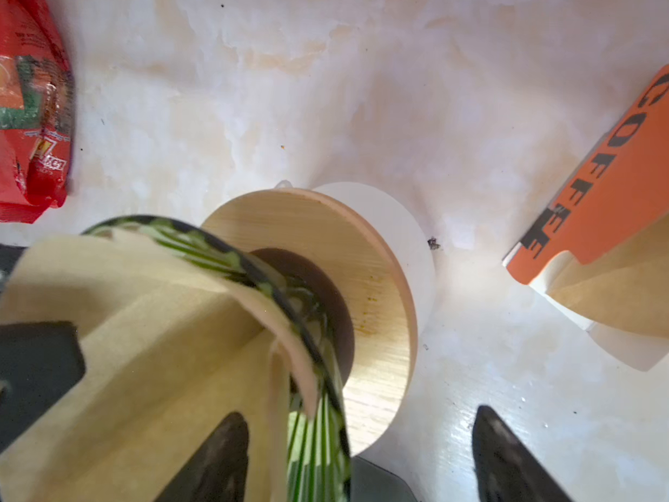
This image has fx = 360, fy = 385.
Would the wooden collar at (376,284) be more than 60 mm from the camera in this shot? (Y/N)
Y
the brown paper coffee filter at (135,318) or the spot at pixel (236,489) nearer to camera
the spot at pixel (236,489)
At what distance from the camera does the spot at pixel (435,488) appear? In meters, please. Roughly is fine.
0.24 m
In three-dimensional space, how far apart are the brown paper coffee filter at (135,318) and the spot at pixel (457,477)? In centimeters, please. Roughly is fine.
21 cm
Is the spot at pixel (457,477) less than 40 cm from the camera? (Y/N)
Y
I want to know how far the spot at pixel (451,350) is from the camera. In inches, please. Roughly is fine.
8 in
